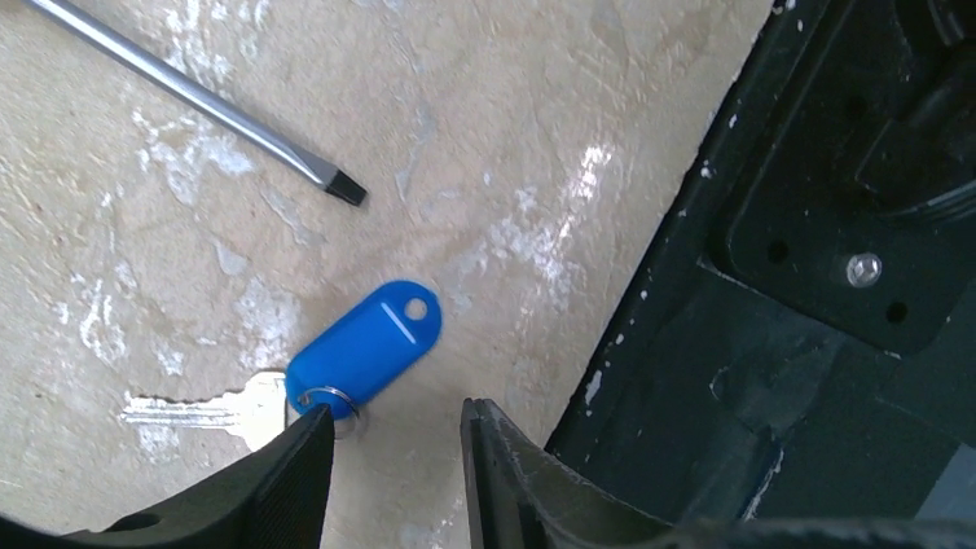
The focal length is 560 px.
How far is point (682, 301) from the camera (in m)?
0.157
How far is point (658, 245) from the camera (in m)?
0.156
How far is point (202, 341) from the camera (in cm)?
15.0
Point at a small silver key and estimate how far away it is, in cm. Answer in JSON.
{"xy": [250, 413], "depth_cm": 15.5}
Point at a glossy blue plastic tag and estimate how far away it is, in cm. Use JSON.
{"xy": [387, 330], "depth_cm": 15.0}
